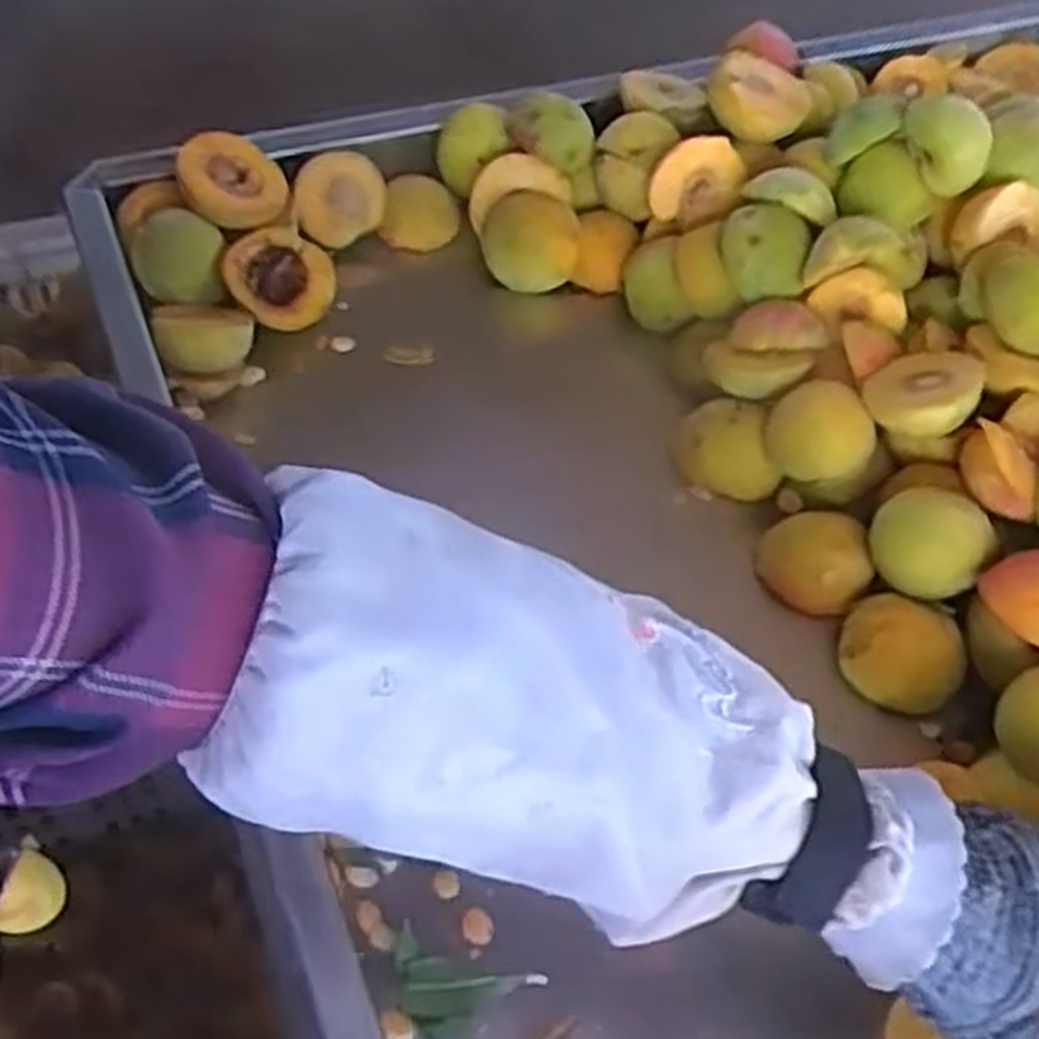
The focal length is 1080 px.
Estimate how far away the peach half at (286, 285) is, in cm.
64.1
